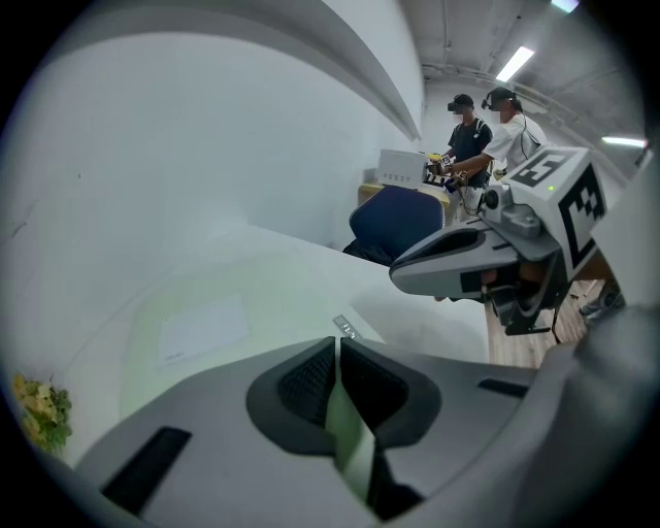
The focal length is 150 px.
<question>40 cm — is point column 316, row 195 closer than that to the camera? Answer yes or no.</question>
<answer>no</answer>
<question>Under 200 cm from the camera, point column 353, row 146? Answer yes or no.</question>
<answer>yes</answer>
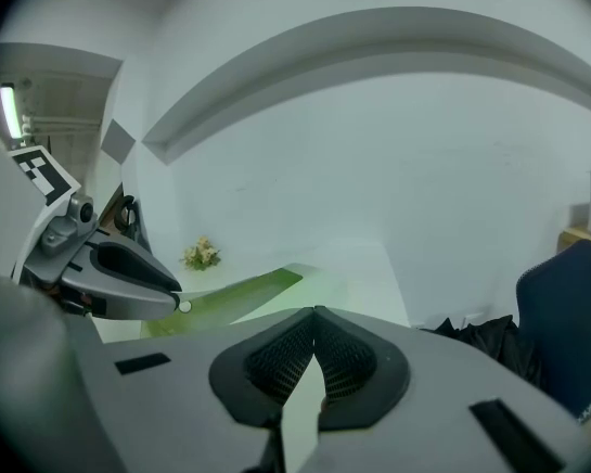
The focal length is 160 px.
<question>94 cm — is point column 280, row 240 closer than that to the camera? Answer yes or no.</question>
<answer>yes</answer>
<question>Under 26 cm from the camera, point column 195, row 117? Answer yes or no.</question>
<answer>no</answer>
